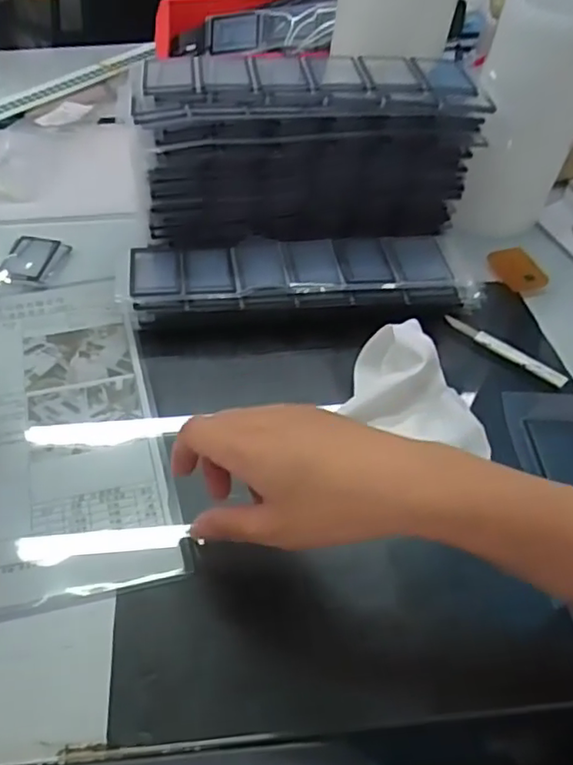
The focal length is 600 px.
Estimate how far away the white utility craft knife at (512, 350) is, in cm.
50.1
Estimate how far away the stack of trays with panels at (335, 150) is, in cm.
53.8
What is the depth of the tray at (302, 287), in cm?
53.0
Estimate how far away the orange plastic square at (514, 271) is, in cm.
56.9
